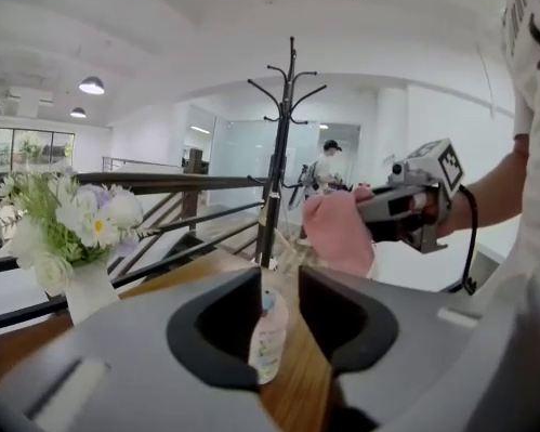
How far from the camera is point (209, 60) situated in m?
1.678

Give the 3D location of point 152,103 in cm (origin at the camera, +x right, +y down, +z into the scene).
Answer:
(-245.9, -218.4, 240.5)

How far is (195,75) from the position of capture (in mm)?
1831

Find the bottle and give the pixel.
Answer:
(268, 331)

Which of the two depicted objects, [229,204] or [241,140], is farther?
[229,204]

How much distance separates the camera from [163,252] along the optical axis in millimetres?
2079

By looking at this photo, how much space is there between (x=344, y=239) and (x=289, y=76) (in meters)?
0.827

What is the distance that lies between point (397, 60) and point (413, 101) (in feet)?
1.487

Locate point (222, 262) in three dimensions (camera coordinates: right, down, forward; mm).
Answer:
(-177, 177, 601)

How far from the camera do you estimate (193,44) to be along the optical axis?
5.654ft

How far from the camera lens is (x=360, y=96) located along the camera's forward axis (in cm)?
247.6

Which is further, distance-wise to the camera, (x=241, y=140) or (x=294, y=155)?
(x=241, y=140)

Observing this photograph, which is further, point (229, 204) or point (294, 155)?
point (229, 204)

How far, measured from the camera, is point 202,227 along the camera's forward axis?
9.217 feet

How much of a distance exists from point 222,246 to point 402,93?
2889 millimetres

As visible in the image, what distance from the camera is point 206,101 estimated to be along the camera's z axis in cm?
298.9

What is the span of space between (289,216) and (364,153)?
207.8cm

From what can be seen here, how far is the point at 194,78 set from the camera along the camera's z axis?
1.850 meters
